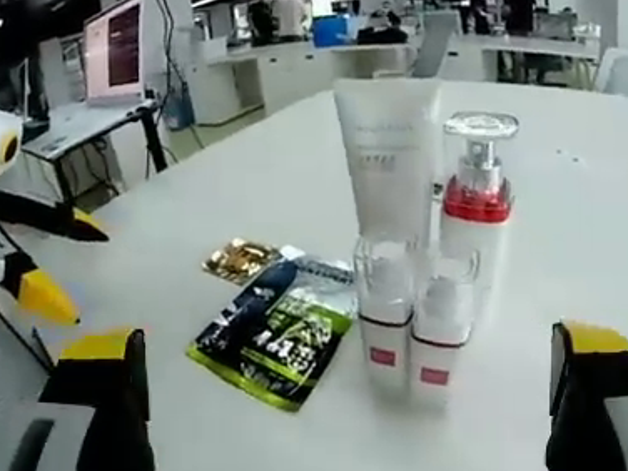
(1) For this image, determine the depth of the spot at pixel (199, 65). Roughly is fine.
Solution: 334 cm
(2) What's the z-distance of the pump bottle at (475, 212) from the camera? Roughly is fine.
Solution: 17 cm
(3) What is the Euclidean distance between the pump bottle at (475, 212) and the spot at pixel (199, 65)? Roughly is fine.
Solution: 387 cm
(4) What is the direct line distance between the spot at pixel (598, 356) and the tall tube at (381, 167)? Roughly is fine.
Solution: 15 cm
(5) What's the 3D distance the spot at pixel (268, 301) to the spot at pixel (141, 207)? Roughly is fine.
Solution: 35 cm
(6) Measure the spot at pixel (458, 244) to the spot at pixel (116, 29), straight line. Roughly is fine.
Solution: 84 cm
